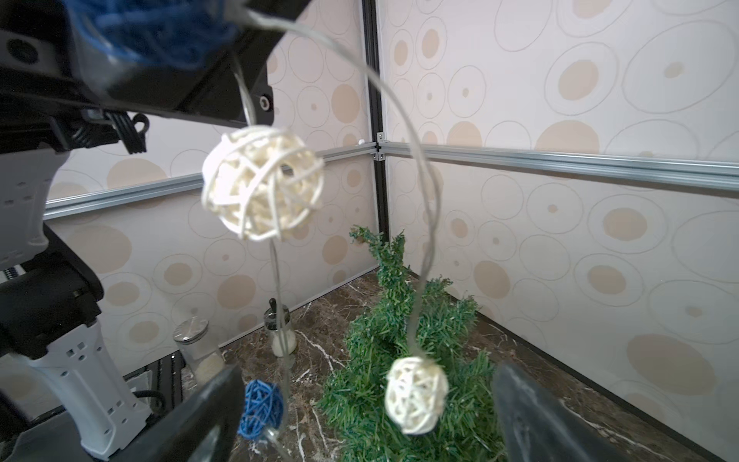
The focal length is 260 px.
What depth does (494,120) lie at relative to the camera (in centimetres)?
58.1

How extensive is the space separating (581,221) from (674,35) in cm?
28.0

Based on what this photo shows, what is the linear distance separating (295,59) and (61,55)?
720 mm

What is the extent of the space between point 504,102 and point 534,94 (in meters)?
0.060

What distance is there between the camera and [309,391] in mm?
578

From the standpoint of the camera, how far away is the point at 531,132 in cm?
52.8

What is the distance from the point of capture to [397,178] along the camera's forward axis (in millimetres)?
901

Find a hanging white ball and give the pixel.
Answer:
(415, 394)

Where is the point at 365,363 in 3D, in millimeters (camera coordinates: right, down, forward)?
(-2, 132, 272)

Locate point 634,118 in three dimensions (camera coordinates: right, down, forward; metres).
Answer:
(0.421, -0.164, 0.406)

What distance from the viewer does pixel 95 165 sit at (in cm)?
52.3

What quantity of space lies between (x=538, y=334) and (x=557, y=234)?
10.07 inches

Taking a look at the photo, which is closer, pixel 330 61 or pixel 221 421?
pixel 221 421

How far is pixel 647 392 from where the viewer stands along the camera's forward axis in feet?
1.633

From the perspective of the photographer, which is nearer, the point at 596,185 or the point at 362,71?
the point at 596,185

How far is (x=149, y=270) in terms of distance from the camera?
0.626 m

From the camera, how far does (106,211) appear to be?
0.553 meters

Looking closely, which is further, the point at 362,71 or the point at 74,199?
the point at 362,71
